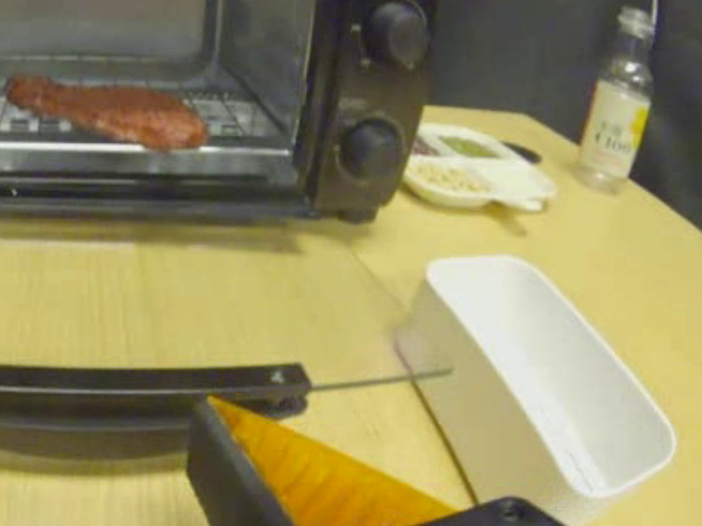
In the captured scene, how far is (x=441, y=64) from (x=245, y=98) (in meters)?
0.513

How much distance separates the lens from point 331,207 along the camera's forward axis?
1.136 feet

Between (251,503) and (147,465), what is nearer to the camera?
(251,503)

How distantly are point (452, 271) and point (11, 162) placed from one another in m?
0.242

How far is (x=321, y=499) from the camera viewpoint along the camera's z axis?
0.113 m

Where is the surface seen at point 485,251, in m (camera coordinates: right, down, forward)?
(0.096, -0.006, 0.396)

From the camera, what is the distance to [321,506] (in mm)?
110

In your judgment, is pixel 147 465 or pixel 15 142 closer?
pixel 147 465

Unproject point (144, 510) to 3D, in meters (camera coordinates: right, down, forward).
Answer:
(-0.056, 0.094, 0.168)

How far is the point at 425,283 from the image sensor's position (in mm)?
263

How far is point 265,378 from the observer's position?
17.6cm

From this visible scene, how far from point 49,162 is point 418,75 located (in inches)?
8.52

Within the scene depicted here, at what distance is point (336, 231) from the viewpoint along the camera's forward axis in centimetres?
37.2

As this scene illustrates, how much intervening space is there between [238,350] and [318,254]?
10.5 centimetres

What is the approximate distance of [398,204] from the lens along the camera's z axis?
16.91 inches

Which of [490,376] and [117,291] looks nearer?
[490,376]

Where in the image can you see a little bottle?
(617,102)

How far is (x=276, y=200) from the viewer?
1.080 feet
